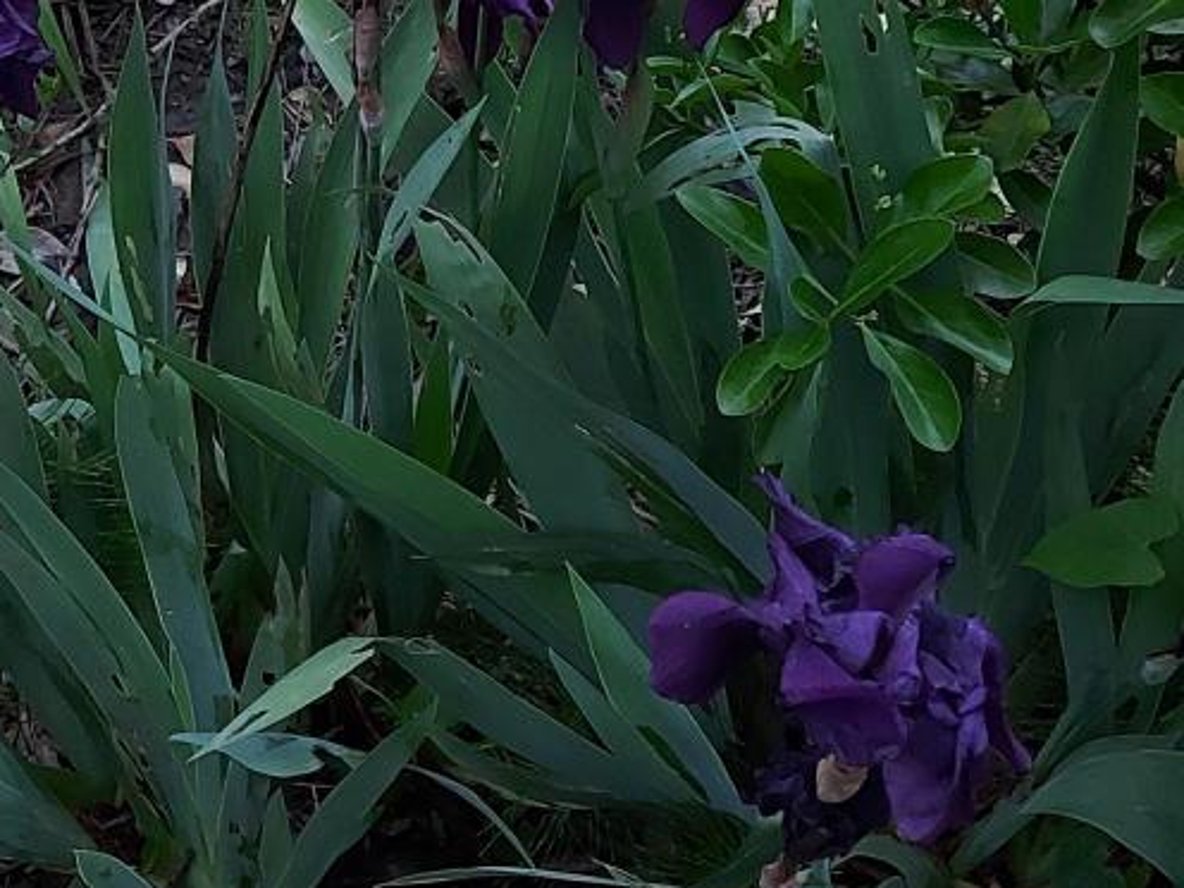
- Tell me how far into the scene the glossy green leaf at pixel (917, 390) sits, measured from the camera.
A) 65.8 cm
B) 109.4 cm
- B
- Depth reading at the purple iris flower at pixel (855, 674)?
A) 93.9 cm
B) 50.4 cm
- A
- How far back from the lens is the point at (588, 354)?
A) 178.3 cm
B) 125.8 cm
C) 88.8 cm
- B
